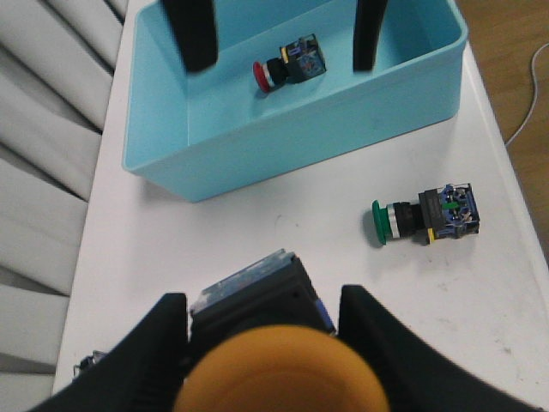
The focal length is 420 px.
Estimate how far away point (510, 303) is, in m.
0.306
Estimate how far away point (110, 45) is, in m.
0.640
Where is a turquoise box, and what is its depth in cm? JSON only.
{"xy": [288, 126], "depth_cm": 36.0}
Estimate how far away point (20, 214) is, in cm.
43.6
